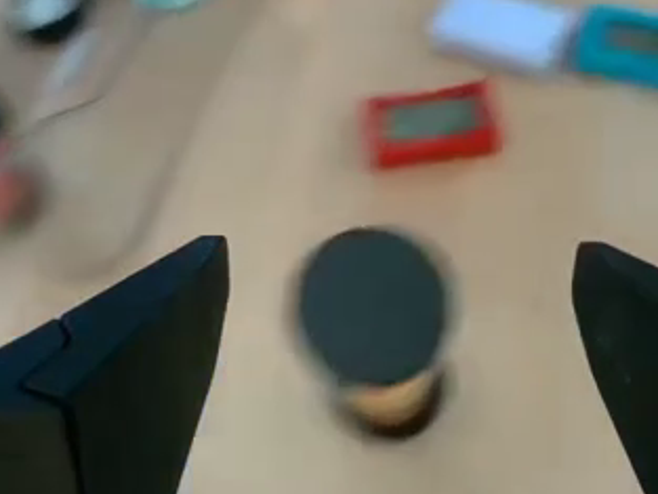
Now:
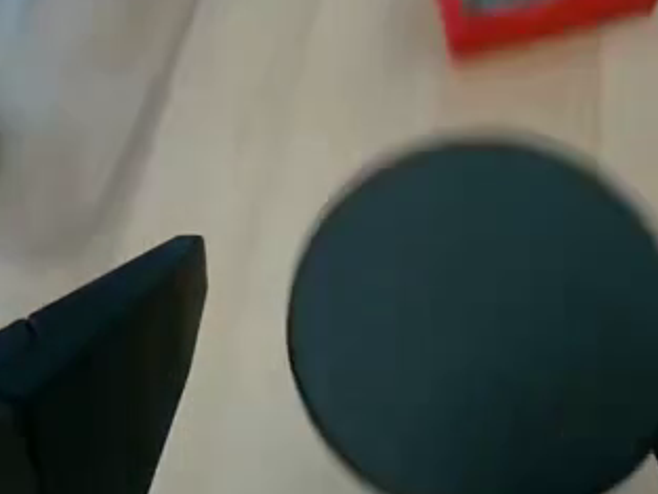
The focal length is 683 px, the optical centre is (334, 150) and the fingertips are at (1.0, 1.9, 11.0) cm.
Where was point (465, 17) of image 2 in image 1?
[385, 144]
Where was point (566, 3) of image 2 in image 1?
[448, 142]
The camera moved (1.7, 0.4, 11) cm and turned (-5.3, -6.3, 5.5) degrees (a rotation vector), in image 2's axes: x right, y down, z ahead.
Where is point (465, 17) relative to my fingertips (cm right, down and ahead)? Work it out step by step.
Same point in image 1: (385, 144)
Lens distortion: small
Corrected for the turn = (385, 144) rotated by (5.3, 6.3, -5.5) degrees = (458, 71)
Disparity in y = 71 - 17 = 54 px
Pixels from centre = 71 - 150 = -79 px
Depth = (focal length · move down - pixels from centre · move ahead) / disparity = (683 · 0.4 - (-79) · 11) / 54 = (273.2 - (-869)) / 54 = 1142.2 / 54 = 21.2 cm
Right of the camera = (x - centre x) · depth / focal length = (465 - 334) · 21.2 / 683 = 4.1 cm
Down from the camera = (y - centre y) · depth / focal length = (17 - 150) · 21.2 / 683 = -4.1 cm
Offset = (right, down, depth) - fingertips = (4.1, -4.1, 21.2) - (1.0, 1.9, 11.0) = (3.1, -6.0, 10.2) cm
Would closing now pinch that exact spot? no
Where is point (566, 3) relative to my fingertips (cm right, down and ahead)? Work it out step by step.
Same point in image 1: (448, 142)
Lens distortion: small
Corrected for the turn = (448, 142) rotated by (5.3, 6.3, -5.5) degrees = (523, 63)
Disparity in y = 63 - 3 = 60 px
Pixels from centre = 63 - 150 = -87 px
Depth = (focal length · move down - pixels from centre · move ahead) / disparity = (683 · 0.4 - (-87) · 11) / 60 = (273.2 - (-957)) / 60 = 1230.2 / 60 = 20.5 cm
Right of the camera = (x - centre x) · depth / focal length = (566 - 334) · 20.5 / 683 = 7.0 cm
Down from the camera = (y - centre y) · depth / focal length = (3 - 150) · 20.5 / 683 = -4.4 cm
Offset = (right, down, depth) - fingertips = (7.0, -4.4, 20.5) - (1.0, 1.9, 11.0) = (6.0, -6.3, 9.5) cm
Would closing now pinch that exact spot? no
